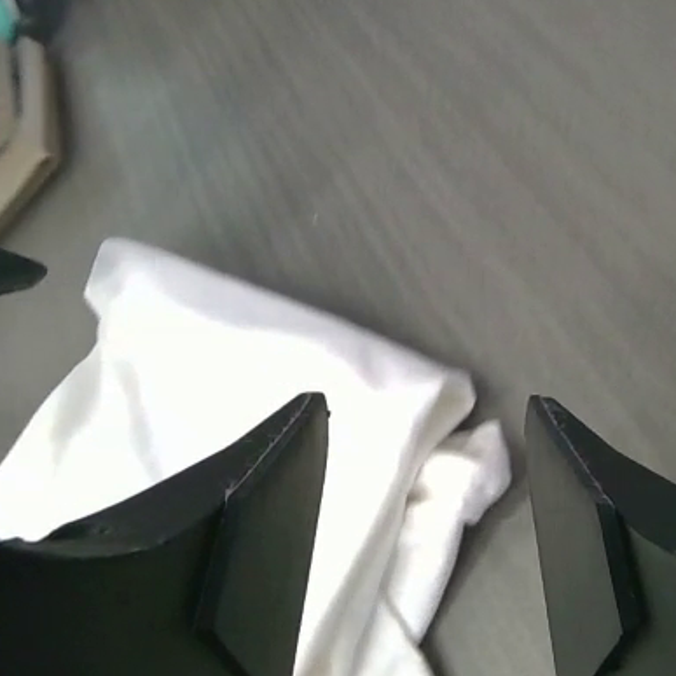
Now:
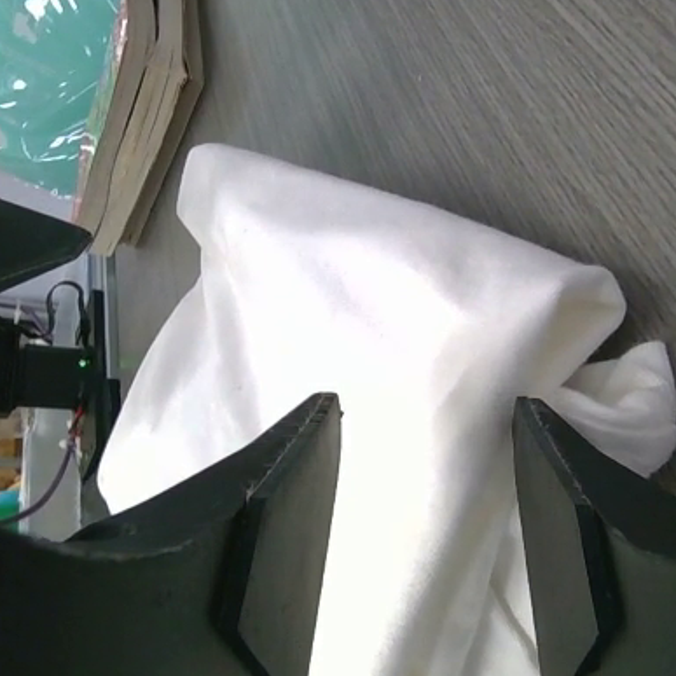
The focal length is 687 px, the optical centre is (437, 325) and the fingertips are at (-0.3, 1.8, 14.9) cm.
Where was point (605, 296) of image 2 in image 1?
[465, 393]
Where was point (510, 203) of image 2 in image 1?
[392, 321]
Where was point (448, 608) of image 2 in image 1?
[349, 602]
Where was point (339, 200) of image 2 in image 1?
[258, 301]
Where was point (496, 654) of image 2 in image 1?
[380, 634]
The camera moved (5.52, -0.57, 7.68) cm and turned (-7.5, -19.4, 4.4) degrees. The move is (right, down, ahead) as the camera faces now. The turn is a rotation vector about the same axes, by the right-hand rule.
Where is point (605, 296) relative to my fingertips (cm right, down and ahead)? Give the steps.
In image 1: (465, 393)
Lens distortion: small
With the camera's turn undone = (465, 393) rotated by (7.5, 19.4, -4.4) degrees = (712, 292)
Shift in x = 712 - 605 = 107 px
Pixels from centre = 712 - 437 = 275 px
Depth = (focal length × move right - pixels from centre × move ahead) / shift = (687 × 5.52 - 275 × 7.68) / 107 = (3792.24 - 2112) / 107 = 1680.24 / 107 = 15.7 cm
Right of the camera = (x - centre x) × depth / focal length = (605 - 437) × 15.7 / 687 = 3.8 cm
Down from the camera = (y - centre y) × depth / focal length = (296 - 325) × 15.7 / 687 = -0.7 cm
From the fingertips = (right, down, depth) - fingertips = (3.8, -0.7, 15.7) - (-0.3, 1.8, 14.9) = (4.1, -2.5, 0.8) cm
Between the fingers? no
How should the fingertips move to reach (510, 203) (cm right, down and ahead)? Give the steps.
In image 1: (392, 321)
Lens distortion: small
With the camera's turn undone = (392, 321) rotated by (7.5, 19.4, -4.4) degrees = (626, 222)
Shift in x = 626 - 510 = 116 px
Pixels from centre = 626 - 437 = 189 px
Depth = (focal length × move right - pixels from centre × move ahead) / shift = (687 × 5.52 - 189 × 7.68) / 116 = (3792.24 - 1451.52) / 116 = 2340.72 / 116 = 20.2 cm
Right of the camera = (x - centre x) × depth / focal length = (510 - 437) × 20.2 / 687 = 2.1 cm
Down from the camera = (y - centre y) × depth / focal length = (203 - 325) × 20.2 / 687 = -3.6 cm
From the fingertips = (right, down, depth) - fingertips = (2.1, -3.6, 20.2) - (-0.3, 1.8, 14.9) = (2.4, -5.4, 5.3) cm
Between the fingers? no
